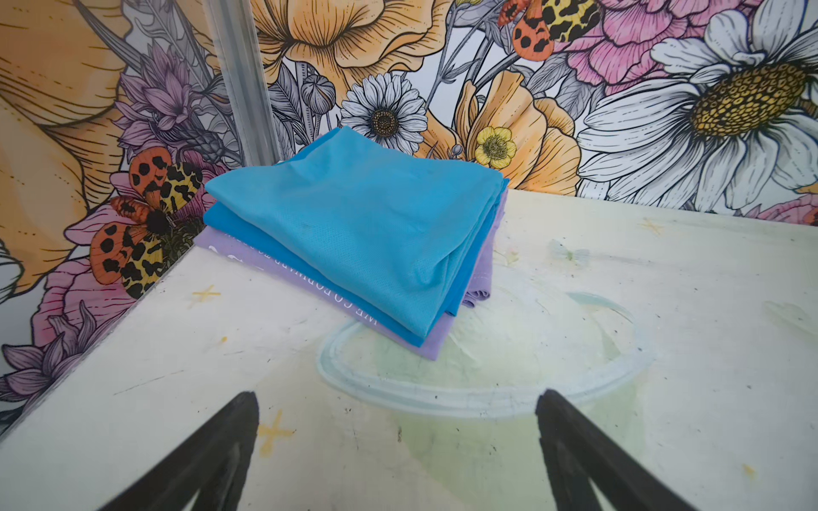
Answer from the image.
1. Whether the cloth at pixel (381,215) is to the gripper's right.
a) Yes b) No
b) No
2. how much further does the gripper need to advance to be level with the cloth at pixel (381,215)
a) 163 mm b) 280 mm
a) 163 mm
